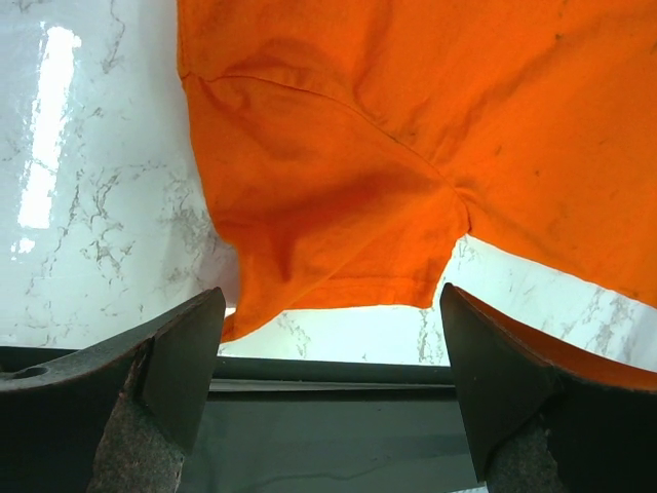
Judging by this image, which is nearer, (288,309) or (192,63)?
(192,63)

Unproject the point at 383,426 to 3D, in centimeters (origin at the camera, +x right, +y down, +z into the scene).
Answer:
(4.0, 14.6, 32.6)

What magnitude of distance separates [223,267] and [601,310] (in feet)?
1.237

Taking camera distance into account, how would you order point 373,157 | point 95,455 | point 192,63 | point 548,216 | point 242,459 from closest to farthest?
point 95,455, point 192,63, point 373,157, point 242,459, point 548,216

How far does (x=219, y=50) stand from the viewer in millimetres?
177

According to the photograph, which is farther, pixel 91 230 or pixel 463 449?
pixel 463 449

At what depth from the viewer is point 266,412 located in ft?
0.891

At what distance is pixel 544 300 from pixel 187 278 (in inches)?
11.81

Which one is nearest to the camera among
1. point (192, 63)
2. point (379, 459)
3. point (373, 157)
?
point (192, 63)

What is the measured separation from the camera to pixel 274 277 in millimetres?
208

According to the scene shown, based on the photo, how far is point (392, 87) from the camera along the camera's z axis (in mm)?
218

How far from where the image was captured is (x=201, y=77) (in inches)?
6.98

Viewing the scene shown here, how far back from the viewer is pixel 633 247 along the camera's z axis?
376 mm

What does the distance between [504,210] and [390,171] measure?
0.105 metres

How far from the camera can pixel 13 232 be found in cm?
17.5

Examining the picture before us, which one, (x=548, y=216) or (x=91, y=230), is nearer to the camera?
(x=91, y=230)

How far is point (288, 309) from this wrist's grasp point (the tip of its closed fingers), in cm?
10.6

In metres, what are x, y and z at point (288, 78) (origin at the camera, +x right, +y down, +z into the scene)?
(-0.022, -0.082, 0.194)

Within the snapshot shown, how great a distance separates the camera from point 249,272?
0.203 m

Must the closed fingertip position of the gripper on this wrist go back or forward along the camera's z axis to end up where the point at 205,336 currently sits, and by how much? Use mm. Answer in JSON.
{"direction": "back", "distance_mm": 20}

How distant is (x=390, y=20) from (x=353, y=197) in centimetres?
9.3

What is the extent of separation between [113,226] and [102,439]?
0.465 feet

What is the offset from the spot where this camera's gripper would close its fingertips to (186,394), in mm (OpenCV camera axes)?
(-40, 22, -38)

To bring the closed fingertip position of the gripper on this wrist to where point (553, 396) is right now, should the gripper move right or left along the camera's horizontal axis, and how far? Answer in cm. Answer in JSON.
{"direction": "right", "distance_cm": 4.2}

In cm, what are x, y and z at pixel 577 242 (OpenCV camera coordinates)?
(20.6, -0.4, 33.8)

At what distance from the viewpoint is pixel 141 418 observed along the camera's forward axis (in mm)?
86

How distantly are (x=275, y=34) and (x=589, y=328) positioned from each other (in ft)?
1.322
